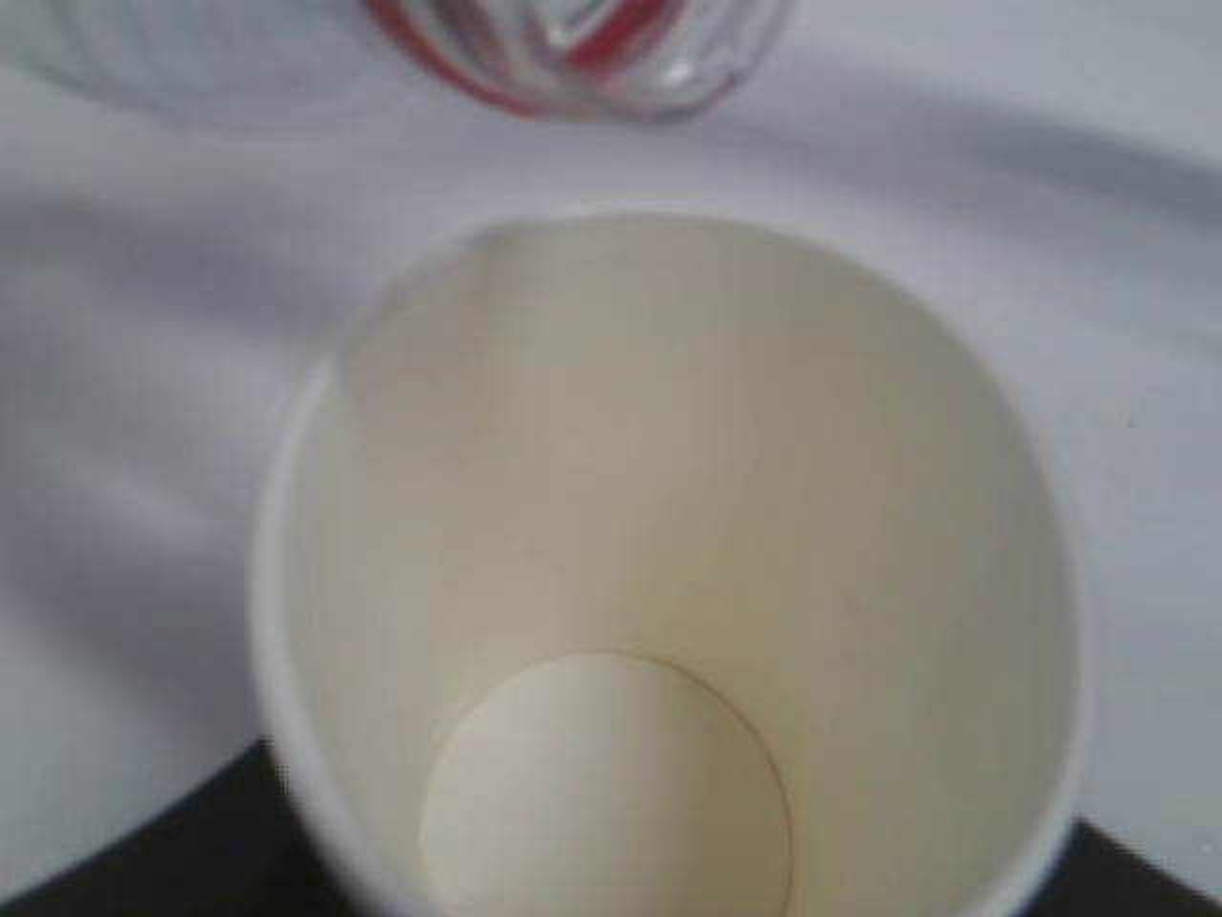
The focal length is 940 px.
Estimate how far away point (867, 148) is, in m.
0.374
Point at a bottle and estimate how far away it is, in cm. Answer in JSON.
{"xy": [239, 65], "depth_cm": 38.3}
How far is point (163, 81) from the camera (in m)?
0.371
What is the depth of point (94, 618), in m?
0.211
